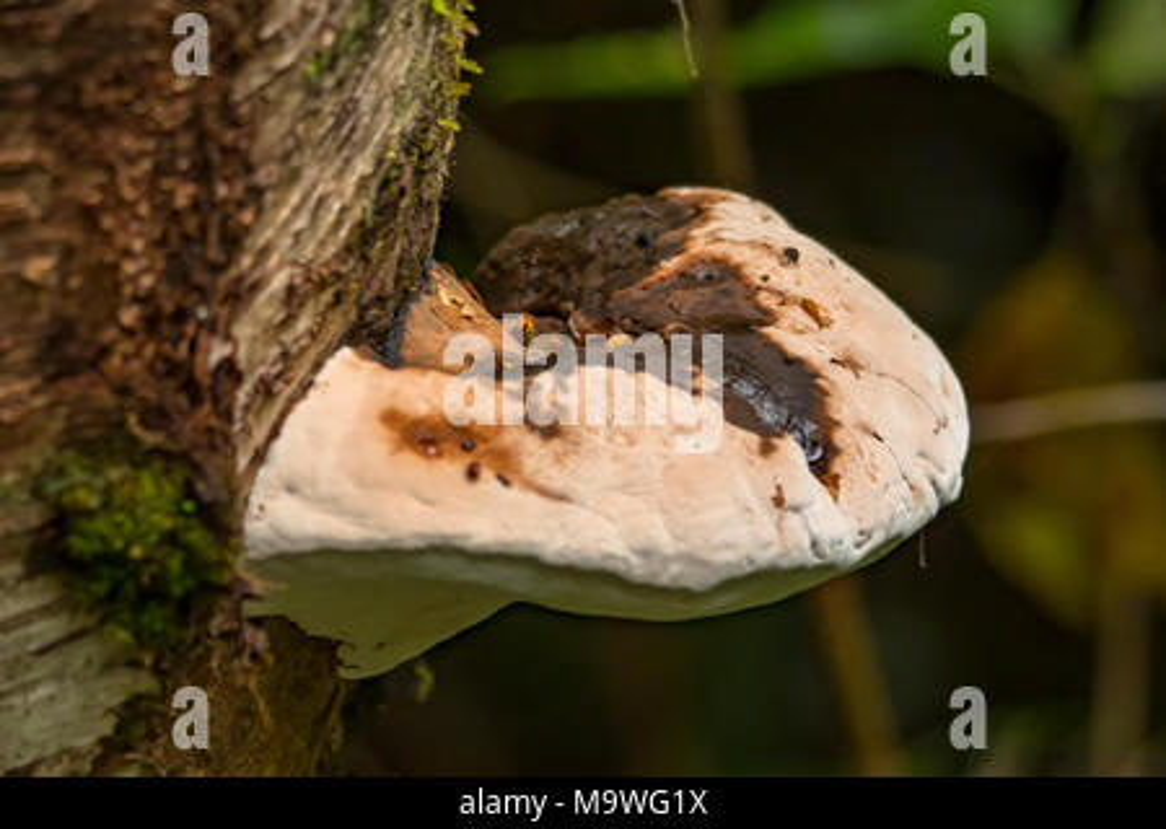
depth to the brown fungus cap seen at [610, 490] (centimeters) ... 33.8
